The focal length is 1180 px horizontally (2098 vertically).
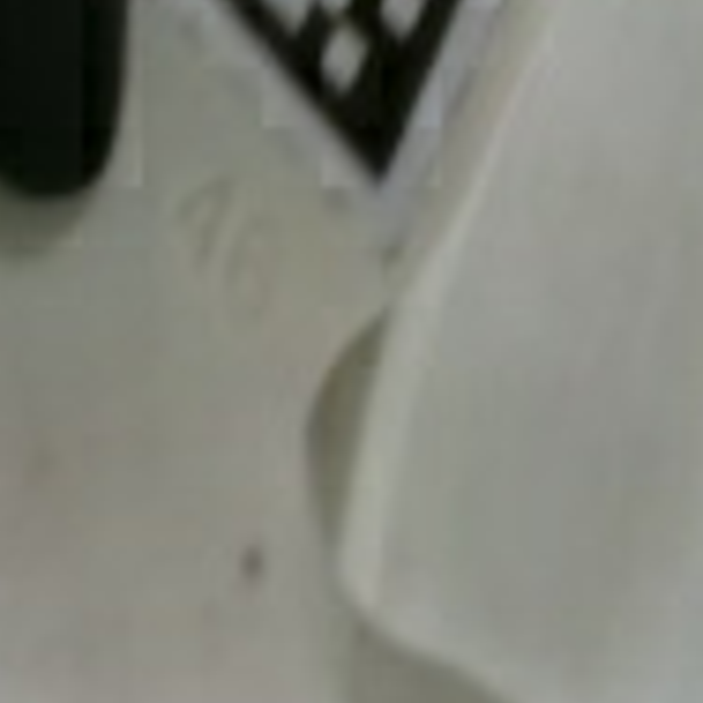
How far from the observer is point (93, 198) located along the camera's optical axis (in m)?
0.103

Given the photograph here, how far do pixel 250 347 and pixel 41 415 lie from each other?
0.020m

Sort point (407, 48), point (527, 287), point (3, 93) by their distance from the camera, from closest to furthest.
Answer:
point (407, 48)
point (3, 93)
point (527, 287)

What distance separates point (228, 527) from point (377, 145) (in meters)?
0.024

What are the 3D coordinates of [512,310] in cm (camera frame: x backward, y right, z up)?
(-17.1, 2.3, 0.3)

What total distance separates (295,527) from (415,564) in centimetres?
6.3

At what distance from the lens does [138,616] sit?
4.29 inches

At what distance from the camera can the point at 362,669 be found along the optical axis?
114 millimetres

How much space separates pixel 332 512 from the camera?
14.9 cm

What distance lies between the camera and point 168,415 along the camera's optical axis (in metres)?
0.105

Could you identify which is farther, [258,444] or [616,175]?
[616,175]

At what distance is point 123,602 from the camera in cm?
10.9

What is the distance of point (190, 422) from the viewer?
10.5 cm

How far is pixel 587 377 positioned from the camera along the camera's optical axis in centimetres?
17.9

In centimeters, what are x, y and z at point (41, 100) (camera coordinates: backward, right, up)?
(-14.0, -3.8, 1.7)

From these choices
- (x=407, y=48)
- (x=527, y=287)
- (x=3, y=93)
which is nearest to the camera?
(x=407, y=48)

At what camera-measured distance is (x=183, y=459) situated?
0.348 feet

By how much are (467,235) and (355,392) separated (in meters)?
0.026

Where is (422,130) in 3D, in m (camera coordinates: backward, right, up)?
(-0.099, 0.006, 0.010)

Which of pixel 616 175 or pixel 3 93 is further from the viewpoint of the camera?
pixel 616 175

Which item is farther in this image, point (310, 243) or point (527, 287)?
point (527, 287)

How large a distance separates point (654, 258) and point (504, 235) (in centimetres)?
2.7
